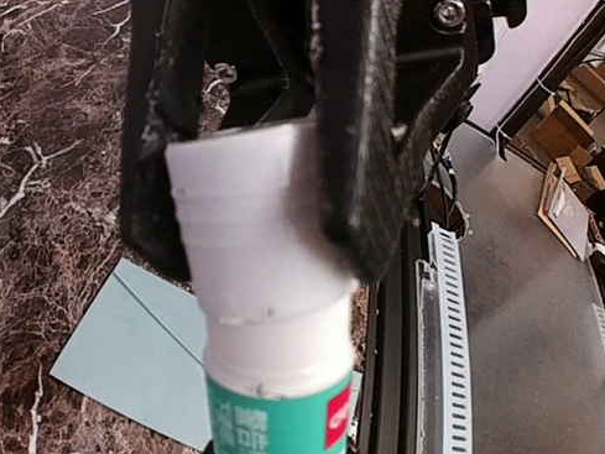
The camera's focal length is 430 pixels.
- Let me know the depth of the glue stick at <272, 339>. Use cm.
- 5.3 cm
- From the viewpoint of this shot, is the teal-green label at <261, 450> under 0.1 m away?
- Yes
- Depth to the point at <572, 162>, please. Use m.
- 2.991 m
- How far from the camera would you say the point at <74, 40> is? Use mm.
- 444 mm
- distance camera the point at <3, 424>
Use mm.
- 203 mm
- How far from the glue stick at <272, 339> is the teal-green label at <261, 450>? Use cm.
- 2.0 cm
